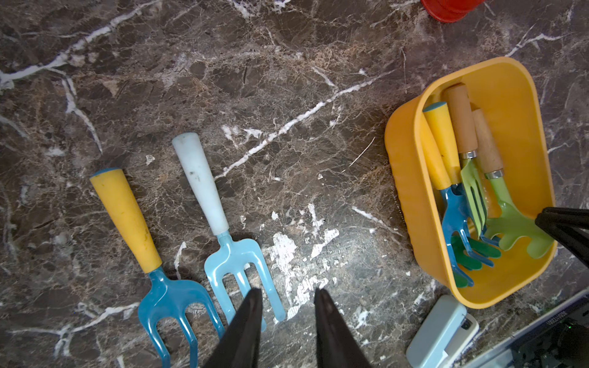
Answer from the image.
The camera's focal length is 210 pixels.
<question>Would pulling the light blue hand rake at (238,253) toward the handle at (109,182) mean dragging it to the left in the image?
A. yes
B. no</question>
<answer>A</answer>
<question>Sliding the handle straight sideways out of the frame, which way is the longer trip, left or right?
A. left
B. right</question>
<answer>B</answer>
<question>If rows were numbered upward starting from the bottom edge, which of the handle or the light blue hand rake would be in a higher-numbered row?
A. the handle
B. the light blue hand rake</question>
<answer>A</answer>
